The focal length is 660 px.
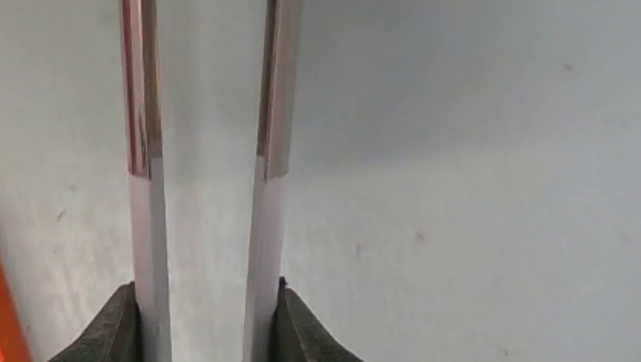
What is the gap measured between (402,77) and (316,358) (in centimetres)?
8.4

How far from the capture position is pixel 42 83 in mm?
156

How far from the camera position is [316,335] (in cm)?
11.0

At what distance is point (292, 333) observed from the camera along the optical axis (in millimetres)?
110

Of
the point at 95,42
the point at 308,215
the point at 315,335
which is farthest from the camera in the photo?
the point at 308,215

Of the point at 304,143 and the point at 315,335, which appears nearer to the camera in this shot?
the point at 315,335

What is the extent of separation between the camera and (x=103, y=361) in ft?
0.303

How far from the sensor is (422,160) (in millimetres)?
172

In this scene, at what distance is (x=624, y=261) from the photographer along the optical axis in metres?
0.188

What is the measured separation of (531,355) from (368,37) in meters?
0.105

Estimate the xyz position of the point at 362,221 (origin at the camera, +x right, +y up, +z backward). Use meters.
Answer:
(0.010, -0.011, -0.177)

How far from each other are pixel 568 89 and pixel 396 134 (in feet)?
0.133

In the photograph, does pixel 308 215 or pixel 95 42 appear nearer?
pixel 95 42

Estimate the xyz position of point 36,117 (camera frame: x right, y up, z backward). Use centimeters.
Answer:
(-7.2, 1.6, -15.9)

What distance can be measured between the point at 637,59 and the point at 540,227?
0.046 metres

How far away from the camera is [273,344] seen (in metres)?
0.121

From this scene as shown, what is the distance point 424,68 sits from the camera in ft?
0.534

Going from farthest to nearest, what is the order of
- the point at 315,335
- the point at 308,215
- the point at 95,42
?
1. the point at 308,215
2. the point at 95,42
3. the point at 315,335

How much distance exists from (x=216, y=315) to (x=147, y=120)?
6.1cm

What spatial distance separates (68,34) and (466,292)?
0.124m

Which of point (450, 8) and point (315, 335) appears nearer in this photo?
point (315, 335)

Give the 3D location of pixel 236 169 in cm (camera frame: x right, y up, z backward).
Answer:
(-2.2, 0.3, -16.9)

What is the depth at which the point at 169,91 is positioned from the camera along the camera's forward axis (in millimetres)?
159
